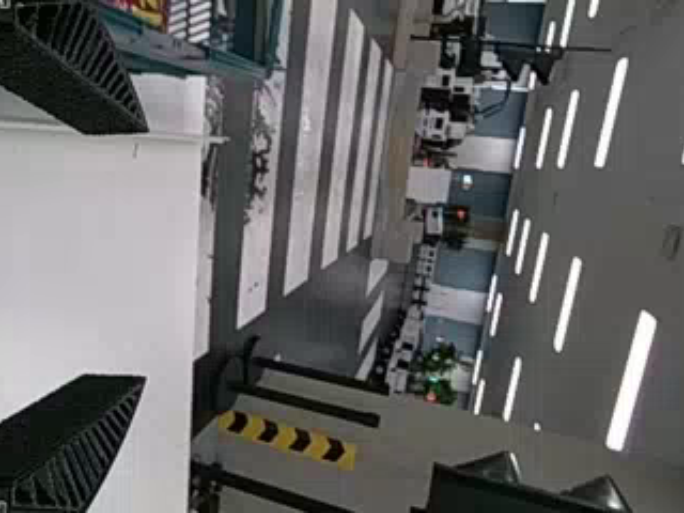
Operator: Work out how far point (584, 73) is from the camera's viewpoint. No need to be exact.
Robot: Roughly 24 ft.
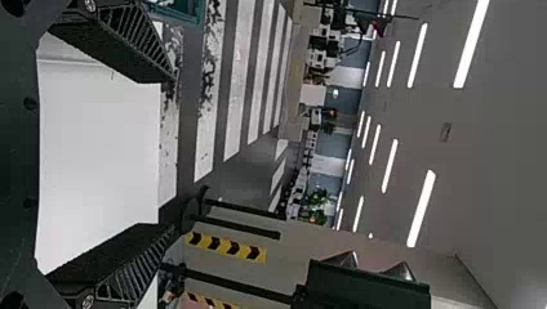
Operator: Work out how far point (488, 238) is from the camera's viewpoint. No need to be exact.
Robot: Roughly 8 ft.
